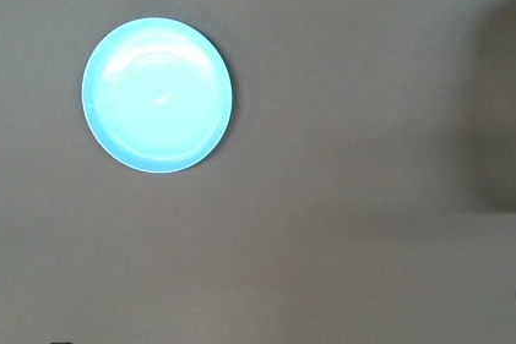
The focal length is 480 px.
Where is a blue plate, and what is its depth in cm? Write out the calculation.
Location: (157, 96)
Edges: (157, 17), (157, 173)
Size in pixels = 173 - 17 = 156 px
Physical size ~ 18.7 cm
Distance from the camera = focal length * physical size / size in pixels = 480 * 18.7 / 156 = 57.5 cm
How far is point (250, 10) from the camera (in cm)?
56.2
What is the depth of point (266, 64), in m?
0.574
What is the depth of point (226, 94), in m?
0.572
